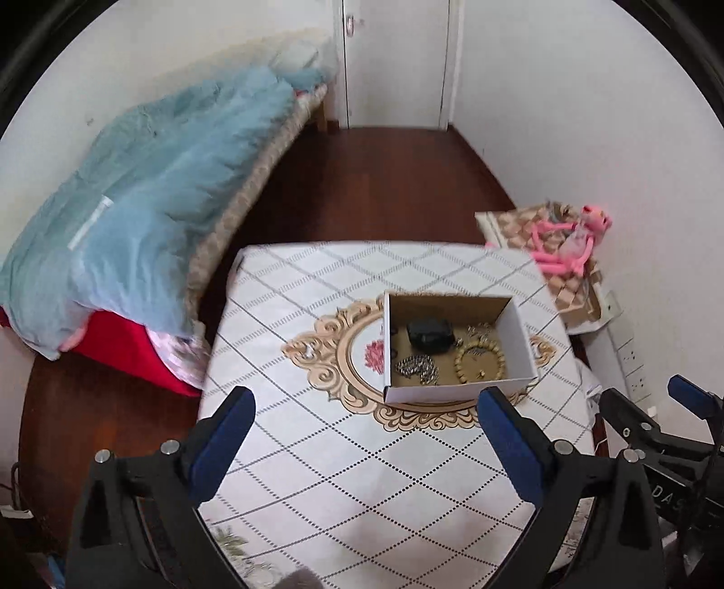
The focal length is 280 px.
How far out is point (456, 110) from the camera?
1.790m

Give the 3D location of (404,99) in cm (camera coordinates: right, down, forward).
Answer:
(33.0, -173.5, 181.8)

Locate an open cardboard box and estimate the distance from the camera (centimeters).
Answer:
(518, 345), 32.2 centimeters

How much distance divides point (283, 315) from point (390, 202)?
1.110 metres

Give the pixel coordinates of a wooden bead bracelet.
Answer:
(480,361)

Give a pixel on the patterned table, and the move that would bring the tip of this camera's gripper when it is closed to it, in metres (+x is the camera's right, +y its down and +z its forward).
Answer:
[362, 476], offset (-0.002, 0.164, 0.156)

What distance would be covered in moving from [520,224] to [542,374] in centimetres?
71.2

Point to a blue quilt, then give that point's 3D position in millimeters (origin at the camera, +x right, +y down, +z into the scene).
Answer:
(150,213), at (-379, -167, 360)

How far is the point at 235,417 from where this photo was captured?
92mm

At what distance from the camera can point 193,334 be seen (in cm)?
45.1

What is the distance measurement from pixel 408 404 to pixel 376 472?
9.7 cm

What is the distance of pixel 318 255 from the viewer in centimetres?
49.0

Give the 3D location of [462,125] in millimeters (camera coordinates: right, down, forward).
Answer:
(768, -1431, 1734)

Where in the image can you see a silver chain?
(415, 367)

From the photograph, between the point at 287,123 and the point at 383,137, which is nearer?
the point at 287,123

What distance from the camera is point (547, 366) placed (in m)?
0.357

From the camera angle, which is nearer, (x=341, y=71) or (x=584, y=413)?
(x=584, y=413)

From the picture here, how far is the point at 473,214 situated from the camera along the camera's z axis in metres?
1.304

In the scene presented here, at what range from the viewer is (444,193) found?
4.621ft

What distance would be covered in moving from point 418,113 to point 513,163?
1.238 metres

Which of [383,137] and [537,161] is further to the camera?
[383,137]

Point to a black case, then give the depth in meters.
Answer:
(429,334), 0.336 meters

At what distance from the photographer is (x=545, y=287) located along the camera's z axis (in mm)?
445
